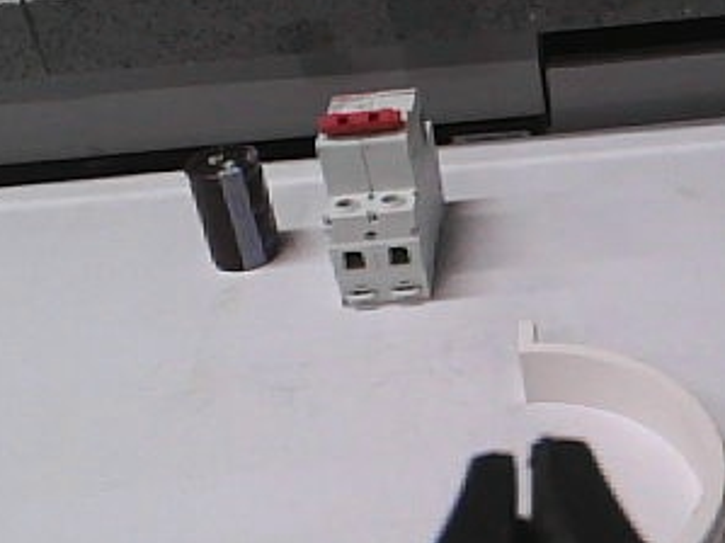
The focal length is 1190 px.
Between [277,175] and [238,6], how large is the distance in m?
0.083

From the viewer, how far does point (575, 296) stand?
1.478 feet

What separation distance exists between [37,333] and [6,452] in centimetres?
7.5

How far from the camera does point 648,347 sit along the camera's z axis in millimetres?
415

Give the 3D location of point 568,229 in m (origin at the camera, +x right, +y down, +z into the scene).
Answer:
(0.086, -0.018, 0.492)

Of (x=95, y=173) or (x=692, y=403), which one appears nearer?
(x=692, y=403)

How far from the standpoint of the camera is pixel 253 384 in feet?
1.449

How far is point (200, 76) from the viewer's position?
23.13 inches

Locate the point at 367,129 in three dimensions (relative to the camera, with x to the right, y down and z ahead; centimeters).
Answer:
(0.2, -5.3, 45.0)

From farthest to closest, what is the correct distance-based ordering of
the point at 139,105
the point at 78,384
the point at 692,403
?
the point at 139,105, the point at 78,384, the point at 692,403

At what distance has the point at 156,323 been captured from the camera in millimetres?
489

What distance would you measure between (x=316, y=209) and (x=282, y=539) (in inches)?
8.07

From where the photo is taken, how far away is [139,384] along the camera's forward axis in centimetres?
45.5

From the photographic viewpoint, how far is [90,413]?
1.464ft

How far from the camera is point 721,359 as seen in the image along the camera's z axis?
401mm

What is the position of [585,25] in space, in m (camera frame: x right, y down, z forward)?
(0.100, -0.111, 0.526)

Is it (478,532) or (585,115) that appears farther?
(585,115)

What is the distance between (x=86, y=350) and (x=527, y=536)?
40.5cm

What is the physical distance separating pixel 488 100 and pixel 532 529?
0.491 metres

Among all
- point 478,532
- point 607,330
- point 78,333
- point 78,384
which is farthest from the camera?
point 78,333

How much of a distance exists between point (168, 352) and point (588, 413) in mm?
167

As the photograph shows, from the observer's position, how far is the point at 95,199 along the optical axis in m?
0.595

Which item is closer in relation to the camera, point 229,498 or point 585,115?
point 229,498
